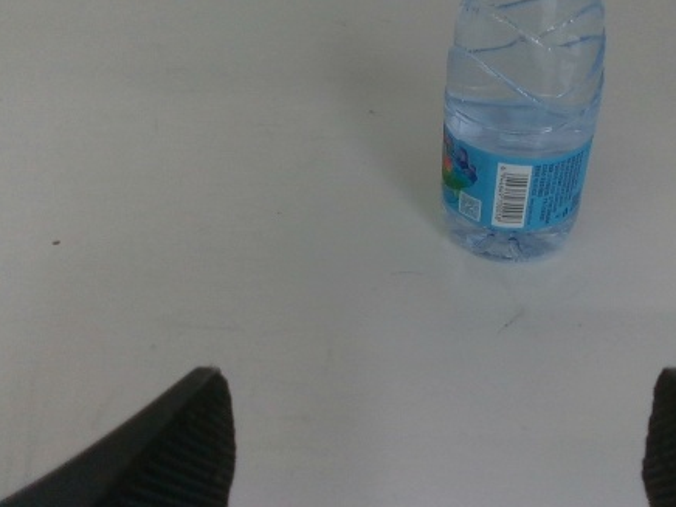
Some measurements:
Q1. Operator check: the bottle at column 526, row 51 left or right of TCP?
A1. right

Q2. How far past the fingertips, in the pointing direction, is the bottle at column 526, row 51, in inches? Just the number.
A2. 6

